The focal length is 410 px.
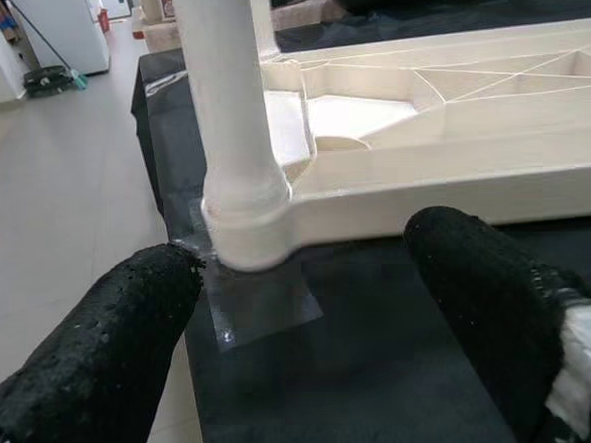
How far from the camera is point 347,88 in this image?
425 millimetres

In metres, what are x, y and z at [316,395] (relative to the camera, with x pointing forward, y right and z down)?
(0.176, 0.009, 0.073)

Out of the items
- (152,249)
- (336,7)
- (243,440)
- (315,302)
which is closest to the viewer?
(152,249)

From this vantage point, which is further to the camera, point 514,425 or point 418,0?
point 418,0

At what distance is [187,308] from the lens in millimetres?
98

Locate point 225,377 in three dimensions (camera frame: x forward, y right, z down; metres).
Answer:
(0.188, -0.032, 0.070)

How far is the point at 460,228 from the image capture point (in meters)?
0.09

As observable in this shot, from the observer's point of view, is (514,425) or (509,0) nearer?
(514,425)

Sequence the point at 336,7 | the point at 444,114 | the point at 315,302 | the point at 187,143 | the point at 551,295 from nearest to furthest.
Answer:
the point at 551,295 → the point at 315,302 → the point at 444,114 → the point at 187,143 → the point at 336,7

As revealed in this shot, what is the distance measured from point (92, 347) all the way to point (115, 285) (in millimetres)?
15

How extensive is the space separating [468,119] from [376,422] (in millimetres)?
200

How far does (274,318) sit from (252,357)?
25 millimetres

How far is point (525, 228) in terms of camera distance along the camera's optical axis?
24.5 centimetres

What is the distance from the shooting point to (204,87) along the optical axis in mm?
191

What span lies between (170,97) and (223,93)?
1.229ft

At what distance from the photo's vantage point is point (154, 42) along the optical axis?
3.353 ft

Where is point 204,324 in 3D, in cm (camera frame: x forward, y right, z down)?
(21.5, -4.7, 5.3)

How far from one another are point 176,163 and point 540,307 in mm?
352

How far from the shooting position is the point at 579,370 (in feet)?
0.19

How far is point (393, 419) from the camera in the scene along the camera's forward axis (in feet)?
0.54

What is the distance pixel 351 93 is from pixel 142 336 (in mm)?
393

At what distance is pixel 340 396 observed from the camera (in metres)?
0.17

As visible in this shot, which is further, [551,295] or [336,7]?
[336,7]
